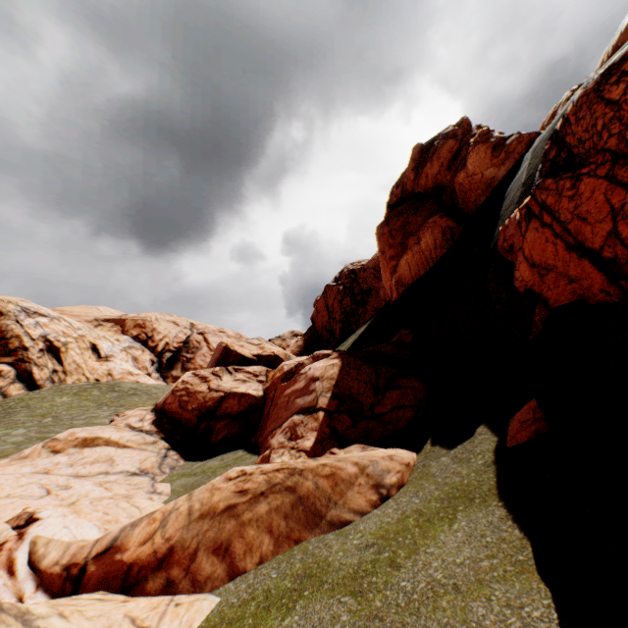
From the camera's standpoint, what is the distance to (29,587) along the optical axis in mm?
5871

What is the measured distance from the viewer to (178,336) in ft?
203

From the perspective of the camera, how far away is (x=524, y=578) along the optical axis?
400 cm

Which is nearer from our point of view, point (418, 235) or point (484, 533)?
point (484, 533)

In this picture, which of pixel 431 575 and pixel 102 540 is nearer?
pixel 431 575

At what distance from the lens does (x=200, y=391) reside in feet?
57.1

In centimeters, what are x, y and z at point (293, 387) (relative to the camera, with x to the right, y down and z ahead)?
(-92, 336, 1442)

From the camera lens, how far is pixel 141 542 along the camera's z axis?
6363 millimetres

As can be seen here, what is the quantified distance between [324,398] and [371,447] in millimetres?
3579

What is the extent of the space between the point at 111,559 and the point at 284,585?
3552mm

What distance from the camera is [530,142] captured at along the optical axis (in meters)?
14.9

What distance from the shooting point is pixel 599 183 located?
5816 mm

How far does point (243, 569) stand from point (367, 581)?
2556 mm

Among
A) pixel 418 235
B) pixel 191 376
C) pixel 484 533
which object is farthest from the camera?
pixel 418 235

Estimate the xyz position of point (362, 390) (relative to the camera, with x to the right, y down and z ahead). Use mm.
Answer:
(1925, 3014, 12445)

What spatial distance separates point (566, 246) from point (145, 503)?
13.6 metres

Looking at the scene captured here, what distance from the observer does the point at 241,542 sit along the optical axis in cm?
624

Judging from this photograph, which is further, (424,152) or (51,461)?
(424,152)

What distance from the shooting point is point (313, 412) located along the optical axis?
12.0 m

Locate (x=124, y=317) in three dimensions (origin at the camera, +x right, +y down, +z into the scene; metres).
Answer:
(-35.45, 0.64, 58.62)

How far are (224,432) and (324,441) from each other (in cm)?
788

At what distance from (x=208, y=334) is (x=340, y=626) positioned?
68.3m

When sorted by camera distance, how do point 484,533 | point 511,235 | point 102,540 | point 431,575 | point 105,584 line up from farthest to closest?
point 511,235 > point 102,540 > point 105,584 > point 484,533 > point 431,575
